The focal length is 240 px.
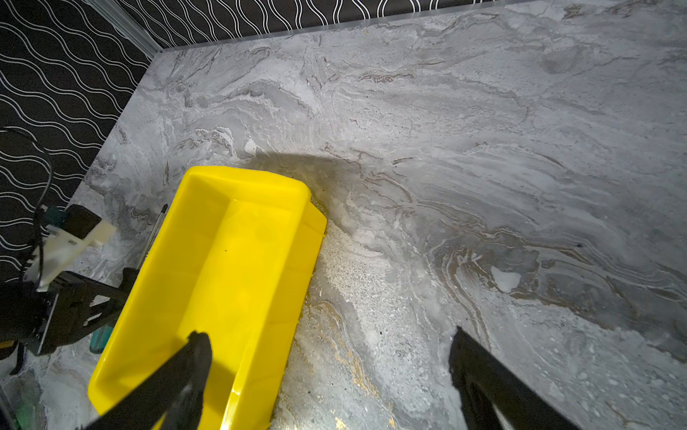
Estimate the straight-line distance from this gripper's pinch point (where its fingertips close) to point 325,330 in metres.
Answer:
0.166

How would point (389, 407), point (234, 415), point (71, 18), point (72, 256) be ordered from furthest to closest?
point (71, 18) > point (72, 256) > point (389, 407) > point (234, 415)

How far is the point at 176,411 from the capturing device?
78 mm

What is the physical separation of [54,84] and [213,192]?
0.565 meters

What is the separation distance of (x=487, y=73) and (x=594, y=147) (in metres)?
0.123

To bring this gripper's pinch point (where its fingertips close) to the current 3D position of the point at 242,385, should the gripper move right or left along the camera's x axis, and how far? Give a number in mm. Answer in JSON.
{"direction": "left", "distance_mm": 68}

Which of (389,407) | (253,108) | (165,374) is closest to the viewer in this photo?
(165,374)

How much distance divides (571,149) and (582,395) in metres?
0.185

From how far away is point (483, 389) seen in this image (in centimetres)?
7.5

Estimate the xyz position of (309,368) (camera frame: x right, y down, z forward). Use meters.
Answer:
(-0.024, 0.149, 0.240)

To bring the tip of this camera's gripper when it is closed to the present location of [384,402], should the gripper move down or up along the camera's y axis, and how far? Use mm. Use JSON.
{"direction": "down", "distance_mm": 107}

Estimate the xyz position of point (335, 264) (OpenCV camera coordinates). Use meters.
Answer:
(0.002, 0.057, 0.266)

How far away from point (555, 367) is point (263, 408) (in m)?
0.237

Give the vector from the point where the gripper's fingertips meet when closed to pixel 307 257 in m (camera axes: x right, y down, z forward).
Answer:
(-0.026, -0.004, 0.152)

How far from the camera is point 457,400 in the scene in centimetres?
19.2

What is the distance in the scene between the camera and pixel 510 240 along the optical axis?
0.701ft

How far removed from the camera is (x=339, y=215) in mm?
284

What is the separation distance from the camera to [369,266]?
0.251 m

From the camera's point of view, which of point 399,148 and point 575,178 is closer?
point 575,178

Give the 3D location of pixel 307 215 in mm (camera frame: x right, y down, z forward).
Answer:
(-25, 6, 227)

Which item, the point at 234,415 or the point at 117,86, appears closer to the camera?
the point at 234,415

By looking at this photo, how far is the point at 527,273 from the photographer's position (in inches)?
7.94

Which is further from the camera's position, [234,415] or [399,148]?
[399,148]

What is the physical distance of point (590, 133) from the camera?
0.218 m

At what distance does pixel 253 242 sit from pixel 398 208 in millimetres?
186

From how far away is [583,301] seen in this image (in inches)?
7.23

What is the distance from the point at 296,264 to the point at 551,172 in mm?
247
